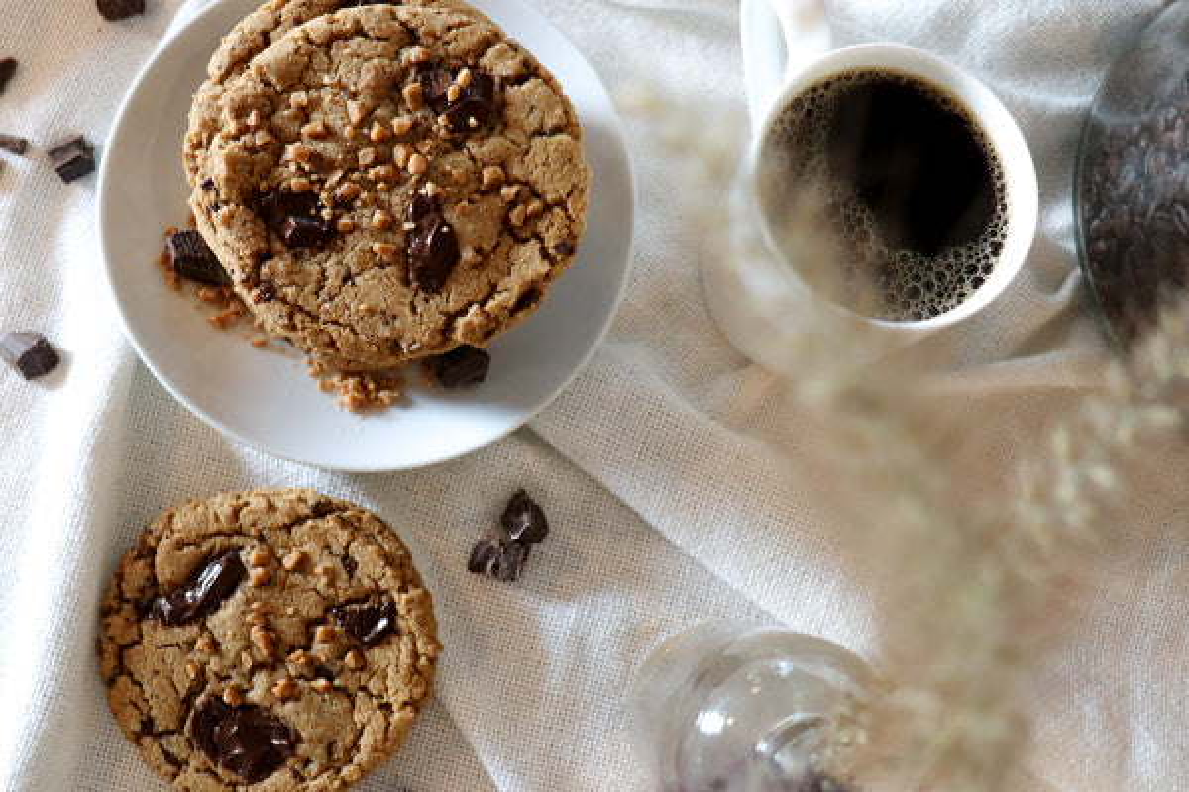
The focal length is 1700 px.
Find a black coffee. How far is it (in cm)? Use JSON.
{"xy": [888, 191], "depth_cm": 48.5}
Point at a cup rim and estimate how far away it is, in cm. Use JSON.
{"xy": [979, 113], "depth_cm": 47.7}
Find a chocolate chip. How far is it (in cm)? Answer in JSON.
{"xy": [242, 737], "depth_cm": 49.5}
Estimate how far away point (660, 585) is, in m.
0.533
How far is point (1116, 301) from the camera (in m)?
0.522
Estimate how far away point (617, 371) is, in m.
0.525
